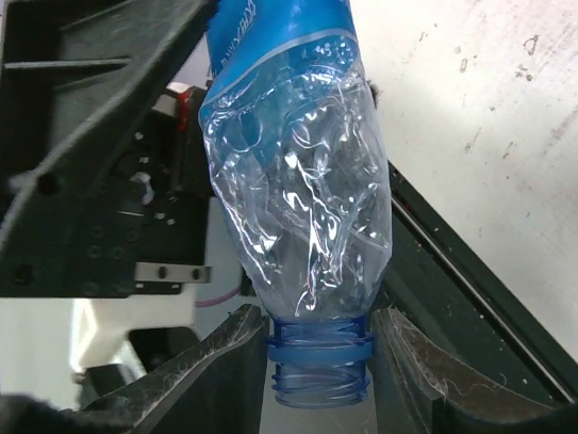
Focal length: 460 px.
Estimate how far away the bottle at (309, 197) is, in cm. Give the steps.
Actual span ≈ 4.9 cm
Endpoints: (224, 214), (388, 182)
Apparent span = √((388 - 224)² + (214 - 182)²) = 167 px
Depth = focal length · actual span / apparent span = 460 · 4.9 / 167 = 13.5 cm
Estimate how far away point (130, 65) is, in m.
0.137
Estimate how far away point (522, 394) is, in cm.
33.9
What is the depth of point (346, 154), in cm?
12.7
